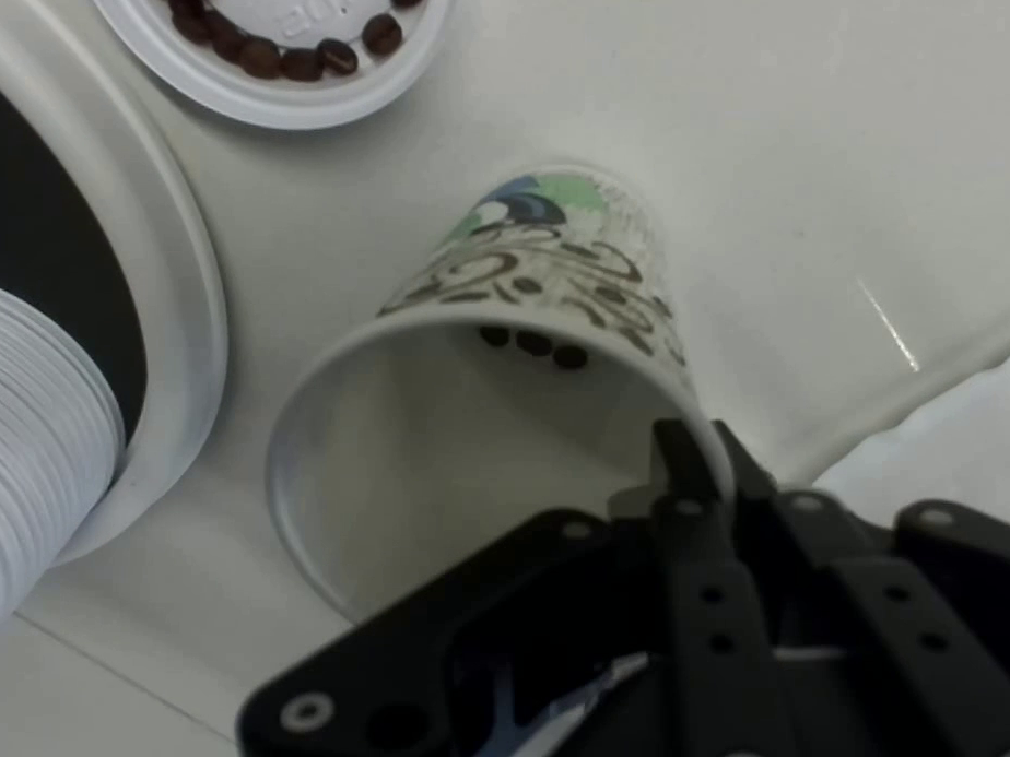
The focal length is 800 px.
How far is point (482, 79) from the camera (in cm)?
21.3
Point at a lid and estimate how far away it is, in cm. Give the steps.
Position in the image: (293, 106)
Endpoints: (131, 51), (433, 51)
Apparent span = 433 − 131 = 302 px
True span ≈ 7.2 cm
Depth = focal length × true span / apparent span = 800 × 7.2 / 302 = 19.1 cm
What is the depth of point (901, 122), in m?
0.215
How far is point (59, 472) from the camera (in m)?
0.226
